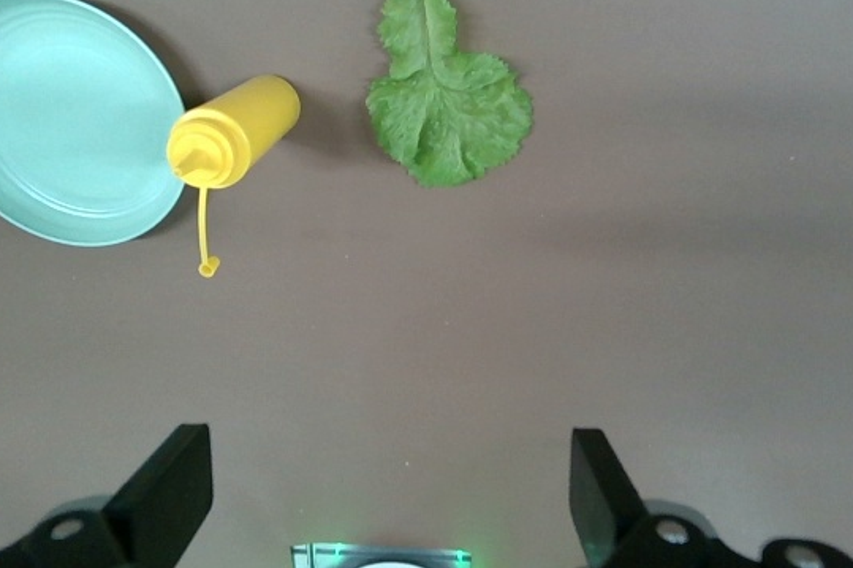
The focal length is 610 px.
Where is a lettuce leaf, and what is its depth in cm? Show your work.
Pixel: (450, 109)
Opposite edges: (382, 10), (487, 168)
Apparent span = √((487 - 382)² + (168 - 10)²) = 190 px
True span ≈ 14.3 cm
Distance = focal length · true span / apparent span = 610 · 14.3 / 190 = 45.9 cm
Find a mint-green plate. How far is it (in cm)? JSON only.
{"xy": [56, 109], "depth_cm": 47.9}
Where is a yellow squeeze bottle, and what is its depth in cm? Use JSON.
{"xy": [217, 141], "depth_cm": 33.6}
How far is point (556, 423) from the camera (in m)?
0.590
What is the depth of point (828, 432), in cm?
58.3
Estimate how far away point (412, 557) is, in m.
0.670
